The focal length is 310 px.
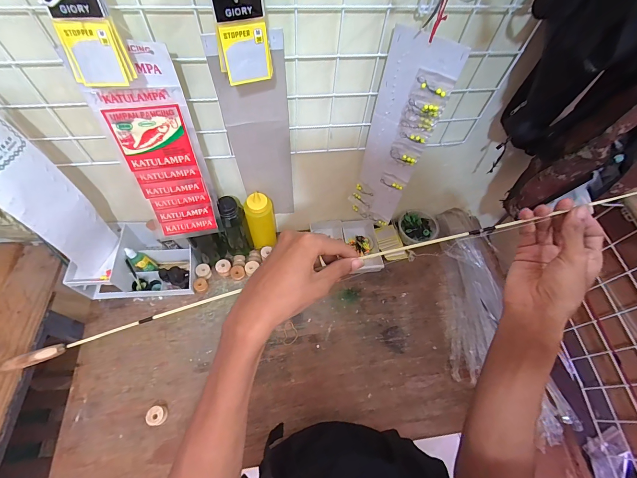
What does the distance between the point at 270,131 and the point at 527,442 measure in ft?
1.73

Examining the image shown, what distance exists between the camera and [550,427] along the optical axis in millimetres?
591

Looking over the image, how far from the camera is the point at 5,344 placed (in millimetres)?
558

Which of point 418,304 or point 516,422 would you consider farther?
point 418,304

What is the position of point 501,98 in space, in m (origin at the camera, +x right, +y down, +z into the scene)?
(0.315, -0.242, 0.529)

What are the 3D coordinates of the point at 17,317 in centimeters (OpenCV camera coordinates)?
(-57.8, 15.1, 59.1)

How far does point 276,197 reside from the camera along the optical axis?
0.69m

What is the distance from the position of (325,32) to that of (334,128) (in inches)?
6.26

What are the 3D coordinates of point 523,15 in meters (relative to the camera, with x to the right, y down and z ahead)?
(0.278, -0.303, 0.418)

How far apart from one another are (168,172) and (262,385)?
0.45 meters

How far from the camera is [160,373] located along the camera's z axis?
0.63 metres

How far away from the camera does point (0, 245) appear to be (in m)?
0.67

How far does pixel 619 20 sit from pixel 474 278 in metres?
0.53

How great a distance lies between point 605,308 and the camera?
60.6cm

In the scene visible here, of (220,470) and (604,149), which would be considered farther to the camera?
(604,149)

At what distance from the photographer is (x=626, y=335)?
0.57 meters

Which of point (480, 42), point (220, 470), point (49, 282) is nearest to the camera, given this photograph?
point (220, 470)

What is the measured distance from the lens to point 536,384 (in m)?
0.32

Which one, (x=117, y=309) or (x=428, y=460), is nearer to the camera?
(x=428, y=460)

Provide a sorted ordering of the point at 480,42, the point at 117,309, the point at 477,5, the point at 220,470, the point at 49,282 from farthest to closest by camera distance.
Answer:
the point at 117,309 → the point at 49,282 → the point at 480,42 → the point at 477,5 → the point at 220,470

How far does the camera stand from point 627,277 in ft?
1.85

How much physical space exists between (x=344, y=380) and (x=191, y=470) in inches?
16.50

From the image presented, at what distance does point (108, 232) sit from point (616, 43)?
2.703ft
